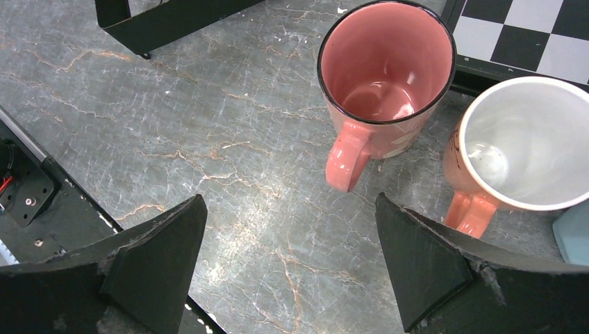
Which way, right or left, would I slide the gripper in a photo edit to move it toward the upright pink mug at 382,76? right
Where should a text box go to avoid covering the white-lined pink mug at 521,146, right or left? left
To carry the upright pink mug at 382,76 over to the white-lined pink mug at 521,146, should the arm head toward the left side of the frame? no
